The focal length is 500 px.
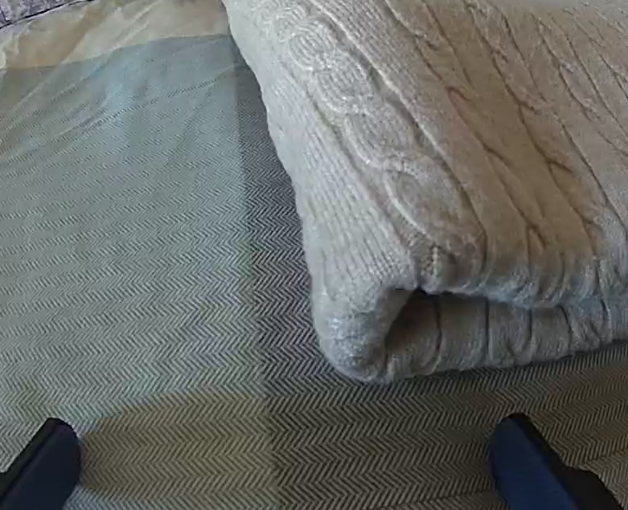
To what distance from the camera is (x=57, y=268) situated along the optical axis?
0.140 meters

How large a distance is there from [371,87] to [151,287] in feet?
0.267

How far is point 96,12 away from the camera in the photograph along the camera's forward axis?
0.248 meters

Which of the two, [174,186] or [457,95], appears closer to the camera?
[457,95]

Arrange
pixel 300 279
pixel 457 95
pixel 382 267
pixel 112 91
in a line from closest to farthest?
pixel 382 267, pixel 457 95, pixel 300 279, pixel 112 91

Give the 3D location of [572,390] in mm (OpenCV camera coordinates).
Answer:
(71, 35, 118)

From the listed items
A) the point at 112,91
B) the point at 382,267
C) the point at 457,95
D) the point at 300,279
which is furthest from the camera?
the point at 112,91

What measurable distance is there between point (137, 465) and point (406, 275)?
0.249 feet

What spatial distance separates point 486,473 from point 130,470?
0.085m

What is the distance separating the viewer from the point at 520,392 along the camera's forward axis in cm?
11.8

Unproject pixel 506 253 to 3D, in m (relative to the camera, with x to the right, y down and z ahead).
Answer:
(0.035, -0.001, 0.086)

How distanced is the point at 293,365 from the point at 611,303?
0.081 meters

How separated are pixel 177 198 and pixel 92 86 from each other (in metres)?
0.096

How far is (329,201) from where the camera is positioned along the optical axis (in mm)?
99

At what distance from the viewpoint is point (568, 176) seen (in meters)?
0.101

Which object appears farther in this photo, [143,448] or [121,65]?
[121,65]

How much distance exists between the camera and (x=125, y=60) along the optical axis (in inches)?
8.63

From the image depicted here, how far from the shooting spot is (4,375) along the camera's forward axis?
0.384ft

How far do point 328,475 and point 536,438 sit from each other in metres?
0.047

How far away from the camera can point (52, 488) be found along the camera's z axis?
87mm

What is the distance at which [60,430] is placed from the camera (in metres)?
0.096

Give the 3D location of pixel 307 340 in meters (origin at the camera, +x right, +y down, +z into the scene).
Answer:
(-0.002, 0.022, 0.127)

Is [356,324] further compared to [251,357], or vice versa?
[251,357]
